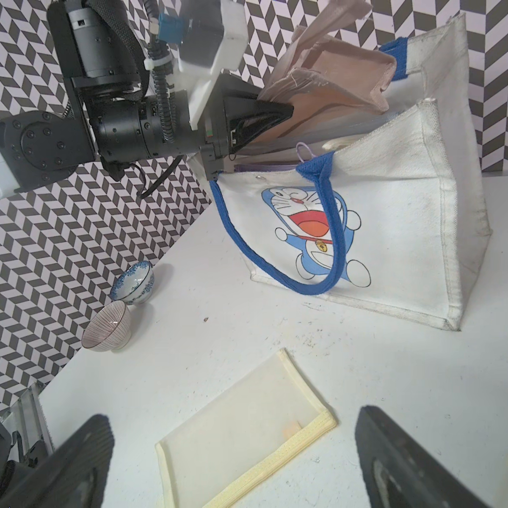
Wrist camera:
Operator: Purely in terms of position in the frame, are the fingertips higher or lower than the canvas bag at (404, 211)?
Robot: lower
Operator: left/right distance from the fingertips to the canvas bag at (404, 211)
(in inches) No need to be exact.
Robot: right: 6in
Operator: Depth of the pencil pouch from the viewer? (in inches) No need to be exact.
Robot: ~10in
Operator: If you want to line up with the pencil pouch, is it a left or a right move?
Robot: right
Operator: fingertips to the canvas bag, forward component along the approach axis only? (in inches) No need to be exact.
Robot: ~8in
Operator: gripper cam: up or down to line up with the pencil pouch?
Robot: up
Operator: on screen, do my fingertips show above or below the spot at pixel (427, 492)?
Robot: above
